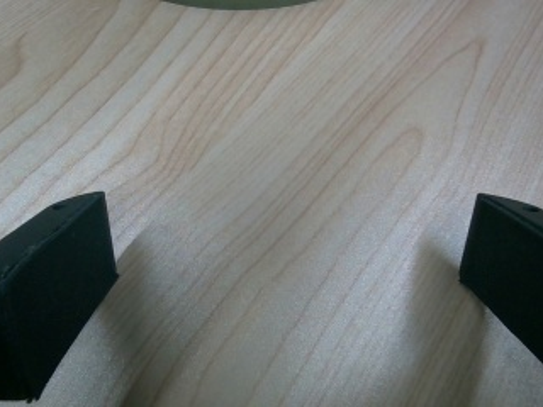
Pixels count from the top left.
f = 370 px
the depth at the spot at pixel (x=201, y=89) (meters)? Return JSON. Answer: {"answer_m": 0.123}
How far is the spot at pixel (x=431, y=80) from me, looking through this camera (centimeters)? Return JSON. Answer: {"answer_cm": 12.8}
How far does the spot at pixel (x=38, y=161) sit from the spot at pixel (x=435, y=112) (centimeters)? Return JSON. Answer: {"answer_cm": 12.6}
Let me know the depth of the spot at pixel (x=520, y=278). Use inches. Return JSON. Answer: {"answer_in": 2.9}
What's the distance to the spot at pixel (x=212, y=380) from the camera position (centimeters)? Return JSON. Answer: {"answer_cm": 8.7}
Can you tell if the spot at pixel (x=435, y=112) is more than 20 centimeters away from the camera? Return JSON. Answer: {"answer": false}
